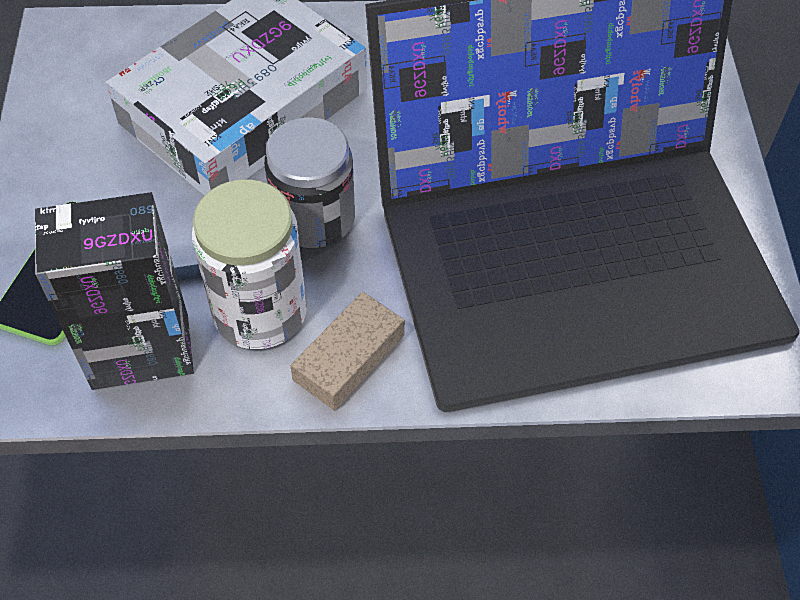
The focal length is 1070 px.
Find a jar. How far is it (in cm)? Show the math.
Location: (313, 178)
Edges: (306, 118), (313, 247)
Apparent span = sqrt((313 - 306)^2 + (247 - 118)^2) = 129 px
True span: about 12.6 cm
Distance from the camera = focal length * true span / apparent span = 1070 * 12.6 / 129 = 104.5 cm
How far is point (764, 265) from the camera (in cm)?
103.6
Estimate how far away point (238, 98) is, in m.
1.080
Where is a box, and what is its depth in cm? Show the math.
Location: (236, 87)
Edges: (148, 148), (333, 25)
Apparent span = sqrt((333 - 148)^2 + (148 - 25)^2) = 222 px
True span: about 23.3 cm
Distance from the camera = focal length * true span / apparent span = 1070 * 23.3 / 222 = 112.3 cm
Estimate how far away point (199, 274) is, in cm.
102.9
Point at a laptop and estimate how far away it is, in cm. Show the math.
Location: (562, 192)
Edges: (384, 212), (710, 146)
Apparent span = sqrt((710 - 384)^2 + (212 - 146)^2) = 333 px
True span: about 34.8 cm
Distance from the camera = focal length * true span / apparent span = 1070 * 34.8 / 333 = 111.8 cm
